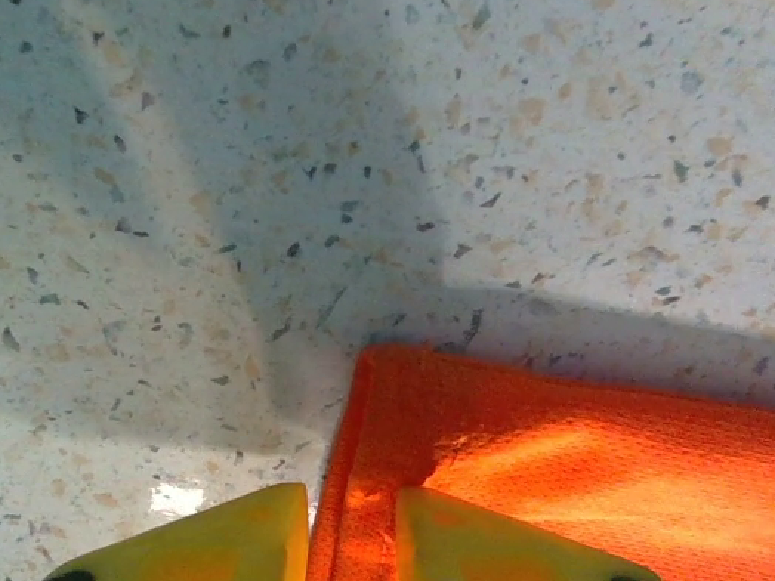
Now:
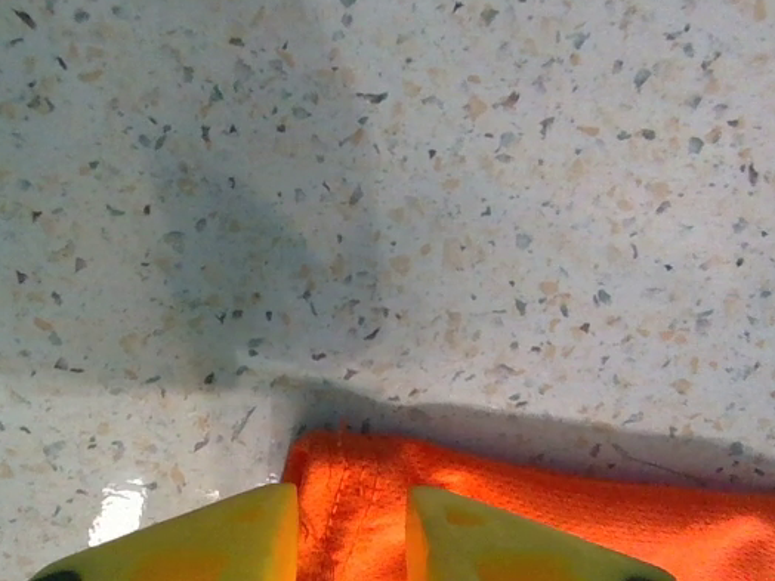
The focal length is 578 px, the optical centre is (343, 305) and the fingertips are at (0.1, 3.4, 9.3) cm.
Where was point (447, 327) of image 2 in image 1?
[585, 195]
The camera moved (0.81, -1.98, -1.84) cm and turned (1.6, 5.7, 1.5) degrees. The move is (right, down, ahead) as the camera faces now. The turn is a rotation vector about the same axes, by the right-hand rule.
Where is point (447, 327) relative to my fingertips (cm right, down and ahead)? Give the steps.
In image 1: (585, 195)
Lens distortion: small
With the camera's turn undone = (585, 195) rotated by (-1.6, -5.7, -1.5) degrees = (516, 210)
Disparity in y = 210 − 327 = -117 px
Pixels from centre = 210 − 305 = -95 px
Depth = (focal length × move down − pixels from centre × move ahead) / disparity = (578 × (-1.98) − (-95) × (-1.84)) / (-117) = (-1144.44 − 174.8) / (-117) = -1319.24 / (-117) = 11.3 cm
Right of the camera = (x − centre x) × depth / focal length = (447 − 343) × 11.3 / 578 = 2.0 cm
Down from the camera = (y − centre y) × depth / focal length = (327 − 305) × 11.3 / 578 = 0.4 cm
Offset = (right, down, depth) − fingertips = (2.0, 0.4, 11.3) − (0.1, 3.4, 9.3) = (1.9, -3.0, 2.0) cm
Is that point where the fingertips would close? no
